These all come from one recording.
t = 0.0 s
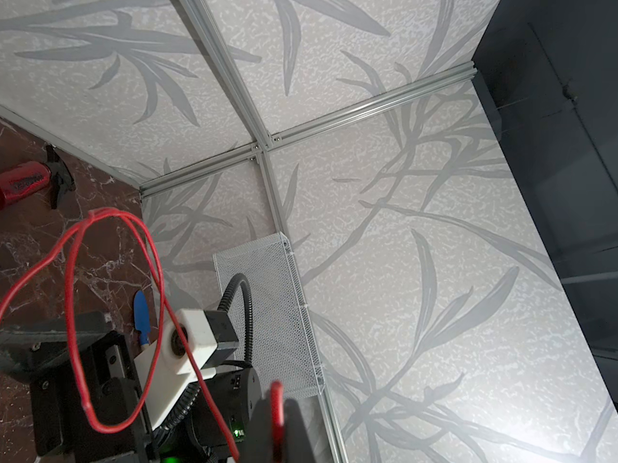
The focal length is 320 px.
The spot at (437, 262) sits 81.9 cm from the camera.
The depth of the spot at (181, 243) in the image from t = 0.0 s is 90.6 cm.
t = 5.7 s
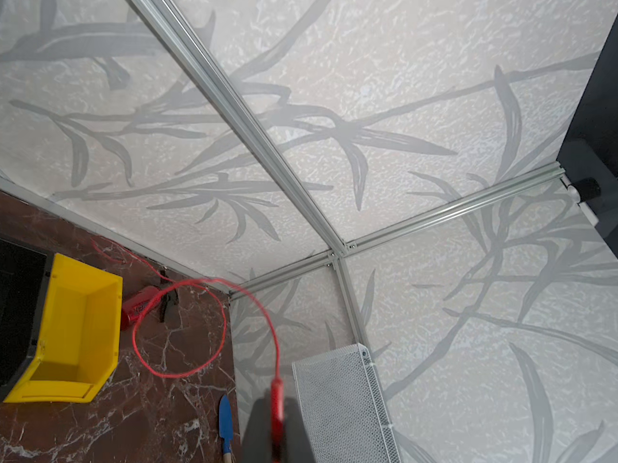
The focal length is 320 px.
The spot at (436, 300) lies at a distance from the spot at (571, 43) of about 54.6 cm.
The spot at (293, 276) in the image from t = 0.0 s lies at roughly 81.6 cm from the camera.
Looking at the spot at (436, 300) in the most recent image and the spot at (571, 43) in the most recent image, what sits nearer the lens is the spot at (571, 43) in the most recent image.
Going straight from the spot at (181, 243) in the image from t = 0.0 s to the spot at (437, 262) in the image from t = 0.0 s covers 68.8 cm.
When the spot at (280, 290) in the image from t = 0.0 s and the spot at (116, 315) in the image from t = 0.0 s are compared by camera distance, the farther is the spot at (280, 290) in the image from t = 0.0 s.
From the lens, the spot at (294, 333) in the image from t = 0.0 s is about 80.1 cm away.
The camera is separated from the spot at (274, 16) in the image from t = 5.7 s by 41.3 cm.
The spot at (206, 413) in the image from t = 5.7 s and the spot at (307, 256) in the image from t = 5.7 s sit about 48.1 cm from each other.
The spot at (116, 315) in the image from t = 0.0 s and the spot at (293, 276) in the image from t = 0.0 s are 40.9 cm apart.
